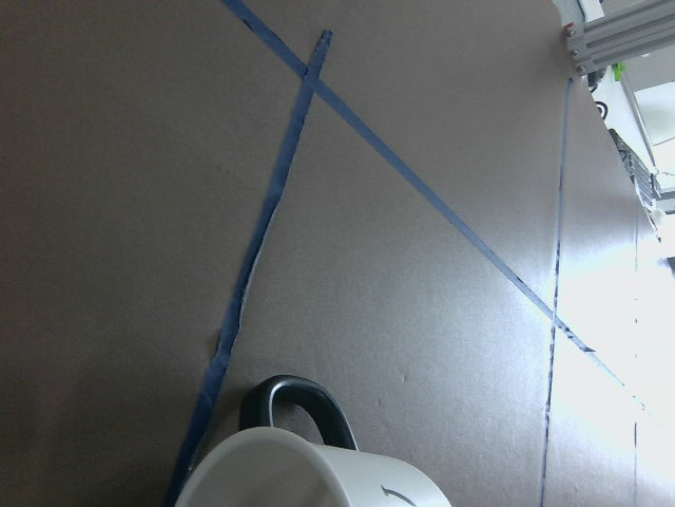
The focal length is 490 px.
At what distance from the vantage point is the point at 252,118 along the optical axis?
0.849 feet

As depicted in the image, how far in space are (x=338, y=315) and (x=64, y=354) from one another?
0.14 meters

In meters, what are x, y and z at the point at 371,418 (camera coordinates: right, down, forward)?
(0.020, 0.096, 0.287)

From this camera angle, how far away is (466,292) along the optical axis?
1.311 ft

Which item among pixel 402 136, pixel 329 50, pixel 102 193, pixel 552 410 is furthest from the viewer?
pixel 552 410

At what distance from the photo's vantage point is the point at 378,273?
32.0 centimetres

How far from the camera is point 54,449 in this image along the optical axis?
168mm

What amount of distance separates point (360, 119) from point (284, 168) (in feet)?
0.27

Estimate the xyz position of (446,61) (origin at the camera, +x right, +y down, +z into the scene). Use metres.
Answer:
(0.097, -0.172, 0.434)

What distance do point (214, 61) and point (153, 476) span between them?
0.627 feet

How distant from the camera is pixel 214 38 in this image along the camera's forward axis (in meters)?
0.25

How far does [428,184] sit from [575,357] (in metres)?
0.32

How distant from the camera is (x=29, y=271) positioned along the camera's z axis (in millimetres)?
171

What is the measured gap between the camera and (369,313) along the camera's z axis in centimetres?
30.4

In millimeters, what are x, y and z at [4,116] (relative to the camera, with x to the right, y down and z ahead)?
(-119, -50, 174)

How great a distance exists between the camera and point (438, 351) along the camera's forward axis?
1.156ft

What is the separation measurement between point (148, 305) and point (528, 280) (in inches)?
15.81

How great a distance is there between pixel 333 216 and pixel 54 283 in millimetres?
157

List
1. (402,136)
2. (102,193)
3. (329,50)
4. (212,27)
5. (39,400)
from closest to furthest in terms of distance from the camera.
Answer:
(39,400) → (102,193) → (212,27) → (329,50) → (402,136)

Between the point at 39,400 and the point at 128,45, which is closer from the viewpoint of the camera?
the point at 39,400

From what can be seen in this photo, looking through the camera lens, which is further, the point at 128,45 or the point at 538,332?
the point at 538,332

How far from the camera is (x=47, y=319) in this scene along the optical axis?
17.3cm

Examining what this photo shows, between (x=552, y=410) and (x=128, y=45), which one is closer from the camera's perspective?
(x=128, y=45)
